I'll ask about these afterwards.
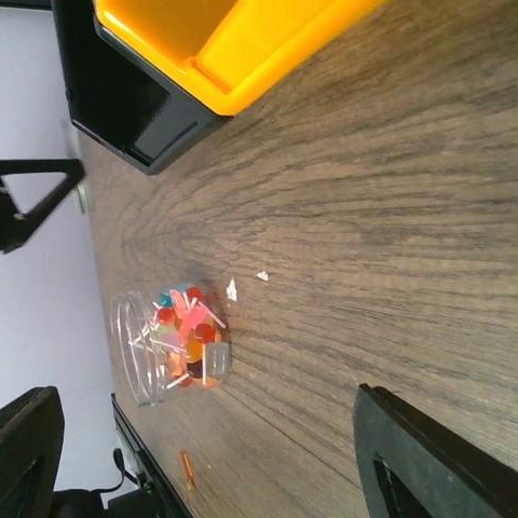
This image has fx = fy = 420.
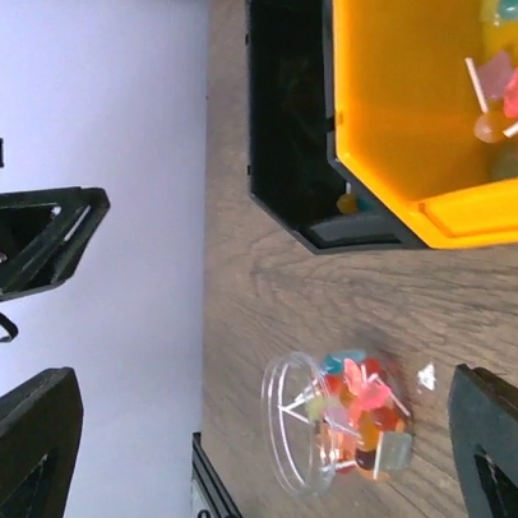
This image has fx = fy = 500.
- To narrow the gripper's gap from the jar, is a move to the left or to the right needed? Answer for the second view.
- right
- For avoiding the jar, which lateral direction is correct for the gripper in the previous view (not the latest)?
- right
